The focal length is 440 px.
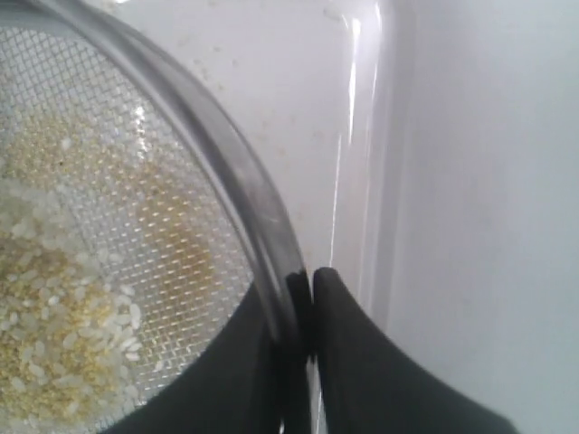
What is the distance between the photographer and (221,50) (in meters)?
0.190

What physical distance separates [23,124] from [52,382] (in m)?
0.074

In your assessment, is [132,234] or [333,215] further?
[333,215]

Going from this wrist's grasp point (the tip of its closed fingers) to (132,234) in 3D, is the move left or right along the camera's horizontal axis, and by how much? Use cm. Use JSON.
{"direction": "left", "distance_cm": 4.4}

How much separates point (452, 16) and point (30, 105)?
0.151 meters

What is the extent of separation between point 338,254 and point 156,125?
0.309 feet

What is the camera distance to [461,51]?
0.575ft

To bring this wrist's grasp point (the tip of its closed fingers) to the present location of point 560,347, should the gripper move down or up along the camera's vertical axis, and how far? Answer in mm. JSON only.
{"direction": "down", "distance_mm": 27}

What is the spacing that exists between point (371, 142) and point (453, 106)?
0.035m

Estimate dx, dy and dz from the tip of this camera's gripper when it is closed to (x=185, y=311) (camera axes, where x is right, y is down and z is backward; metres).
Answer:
(-0.030, 0.001, -0.011)

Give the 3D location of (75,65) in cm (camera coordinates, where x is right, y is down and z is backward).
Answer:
(-5.9, -3.7, -12.4)

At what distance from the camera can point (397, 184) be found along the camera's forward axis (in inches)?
7.24

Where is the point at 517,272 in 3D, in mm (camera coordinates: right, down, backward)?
(91, 29, -178)

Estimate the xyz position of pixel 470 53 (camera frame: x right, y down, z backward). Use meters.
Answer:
(0.071, -0.056, -0.175)

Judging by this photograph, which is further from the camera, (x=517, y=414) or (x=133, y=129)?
(x=517, y=414)

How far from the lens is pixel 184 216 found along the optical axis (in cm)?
12.8

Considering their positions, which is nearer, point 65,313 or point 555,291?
point 65,313

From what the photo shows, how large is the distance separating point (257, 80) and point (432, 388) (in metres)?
0.147

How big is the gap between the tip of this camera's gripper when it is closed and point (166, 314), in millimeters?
37

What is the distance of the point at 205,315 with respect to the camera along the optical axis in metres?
0.130

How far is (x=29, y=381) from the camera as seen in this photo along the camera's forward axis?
130mm

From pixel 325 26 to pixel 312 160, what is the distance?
54mm

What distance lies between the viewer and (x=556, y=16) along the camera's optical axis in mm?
168

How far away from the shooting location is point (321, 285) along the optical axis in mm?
108

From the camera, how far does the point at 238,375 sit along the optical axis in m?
0.073
